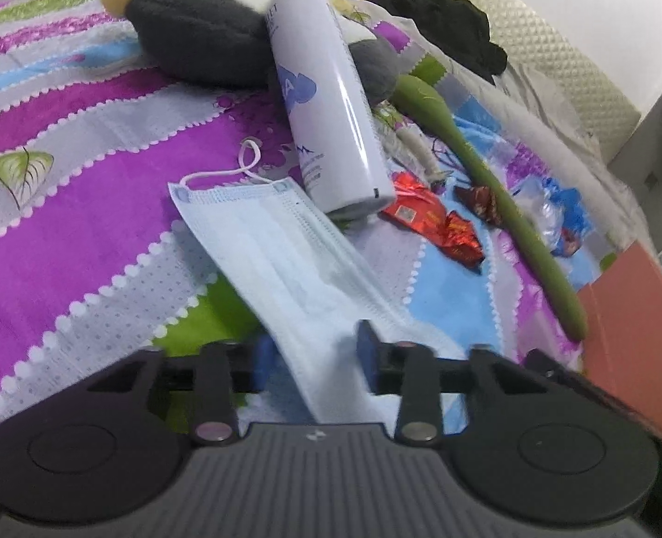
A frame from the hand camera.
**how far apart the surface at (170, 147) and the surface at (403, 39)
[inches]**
They're about 19.5 in apart.

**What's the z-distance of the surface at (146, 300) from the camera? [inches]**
The depth is 5.7 in.

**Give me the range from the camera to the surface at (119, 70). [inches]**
It's roughly 9.9 in from the lens.

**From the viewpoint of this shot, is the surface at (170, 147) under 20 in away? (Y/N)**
Y.

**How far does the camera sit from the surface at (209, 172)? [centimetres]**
The camera is 22.4 cm from the surface at (209, 172).

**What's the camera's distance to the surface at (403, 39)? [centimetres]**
It's roughly 50.9 cm from the lens.

